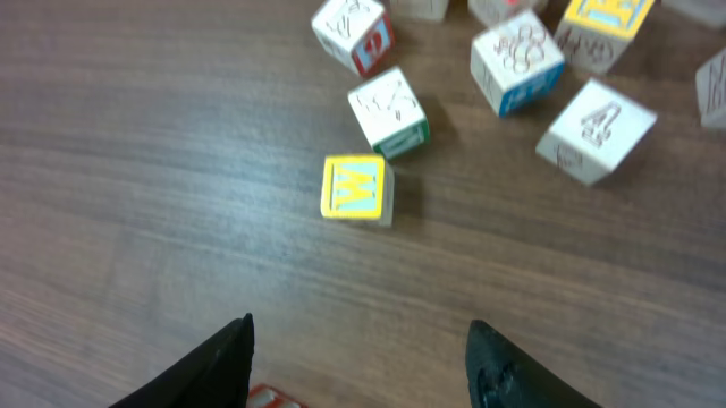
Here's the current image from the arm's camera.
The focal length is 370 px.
Operator: If you're looking at the yellow cube at x=356, y=197 in the image and want to look at the bird-marked cube at x=604, y=122 next, which way do you shift your gaze, right or left?
A. right
B. left
Robot: A. right
Operator: If this image were a map with north pointing up, which of the yellow cube at x=356, y=197 or the bird-marked cube at x=604, y=122 would lie further north?
A. the bird-marked cube
B. the yellow cube
Robot: A. the bird-marked cube
Operator: A curtain is lowered over the photo from its top edge. Which of the yellow cube at x=356, y=197 or the bird-marked cube at x=604, y=122 gets covered first?
A. the yellow cube
B. the bird-marked cube
Robot: B. the bird-marked cube
Operator: From the camera's view, which way would the bird-marked cube at x=604, y=122 have to be slid to move it away from the gripper, left or right?
A. left
B. right
Robot: B. right
